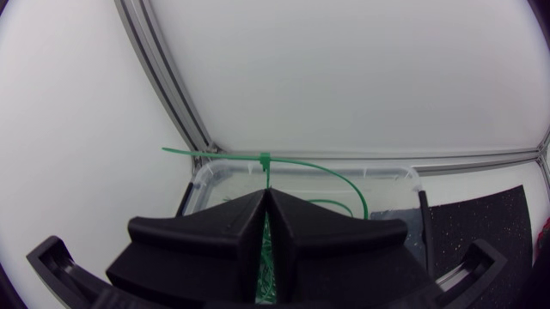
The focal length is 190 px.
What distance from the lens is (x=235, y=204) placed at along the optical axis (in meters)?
0.073

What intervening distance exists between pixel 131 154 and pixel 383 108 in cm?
44.1

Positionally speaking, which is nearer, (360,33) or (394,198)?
(360,33)

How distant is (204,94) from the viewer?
1.191 ft

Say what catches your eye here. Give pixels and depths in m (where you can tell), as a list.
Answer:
- cable tie (265,160)
- bin (388,172): 0.352 m

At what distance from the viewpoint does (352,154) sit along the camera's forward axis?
39.2cm

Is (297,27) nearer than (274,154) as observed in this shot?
Yes

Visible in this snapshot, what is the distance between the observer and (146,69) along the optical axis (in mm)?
275

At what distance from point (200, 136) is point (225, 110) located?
0.084 metres

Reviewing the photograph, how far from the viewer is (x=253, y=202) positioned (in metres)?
0.079

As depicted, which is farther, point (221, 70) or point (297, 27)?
point (221, 70)

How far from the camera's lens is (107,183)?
0.702 ft

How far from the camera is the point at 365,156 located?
15.10 inches

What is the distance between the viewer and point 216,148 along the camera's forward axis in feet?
1.501

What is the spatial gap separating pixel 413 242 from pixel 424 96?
10.52 inches

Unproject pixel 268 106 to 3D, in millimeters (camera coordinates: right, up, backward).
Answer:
(3, 62, -358)

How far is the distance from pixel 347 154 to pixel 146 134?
0.401 metres

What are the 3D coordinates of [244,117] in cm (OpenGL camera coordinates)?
(-4.5, 4.6, -38.6)
